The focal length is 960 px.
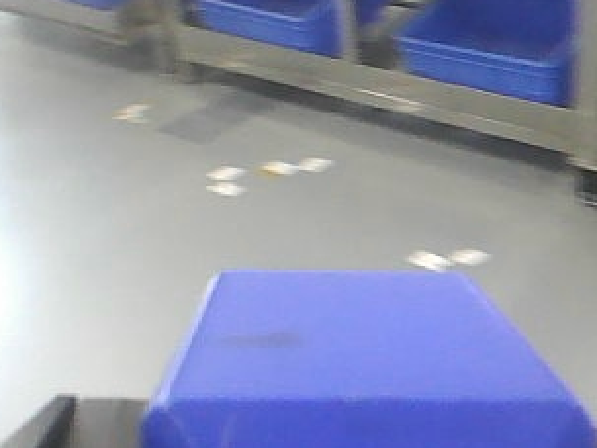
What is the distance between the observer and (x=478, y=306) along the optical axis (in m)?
0.12

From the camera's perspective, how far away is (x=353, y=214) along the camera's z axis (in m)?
2.13

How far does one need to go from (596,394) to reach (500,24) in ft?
3.47

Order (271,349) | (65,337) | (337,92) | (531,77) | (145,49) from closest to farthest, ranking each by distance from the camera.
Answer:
1. (271,349)
2. (65,337)
3. (531,77)
4. (337,92)
5. (145,49)

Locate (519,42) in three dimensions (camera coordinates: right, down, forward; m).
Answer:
(0.505, -0.415, 2.214)

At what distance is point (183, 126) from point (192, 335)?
255.3 cm

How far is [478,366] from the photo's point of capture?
99 mm

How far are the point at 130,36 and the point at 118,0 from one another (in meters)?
0.10

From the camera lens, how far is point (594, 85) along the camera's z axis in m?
1.92

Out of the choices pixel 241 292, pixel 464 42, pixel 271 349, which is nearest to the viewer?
pixel 271 349

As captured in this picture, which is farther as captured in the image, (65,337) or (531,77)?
(531,77)

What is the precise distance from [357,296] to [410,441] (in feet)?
0.12

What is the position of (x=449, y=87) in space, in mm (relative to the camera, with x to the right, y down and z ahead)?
(346, -315, 2225)

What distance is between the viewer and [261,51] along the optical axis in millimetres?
2595

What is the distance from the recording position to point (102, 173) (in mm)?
2435

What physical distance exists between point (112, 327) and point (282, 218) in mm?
481

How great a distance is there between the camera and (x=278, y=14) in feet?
8.09

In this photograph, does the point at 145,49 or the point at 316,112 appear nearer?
the point at 316,112

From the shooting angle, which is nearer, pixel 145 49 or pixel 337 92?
pixel 337 92

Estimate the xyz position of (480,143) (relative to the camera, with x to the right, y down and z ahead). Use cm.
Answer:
(44.3, -19.6, 234.6)

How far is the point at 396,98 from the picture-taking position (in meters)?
2.34

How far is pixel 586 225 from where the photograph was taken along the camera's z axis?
6.494 feet

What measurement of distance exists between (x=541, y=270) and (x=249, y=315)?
1809 millimetres
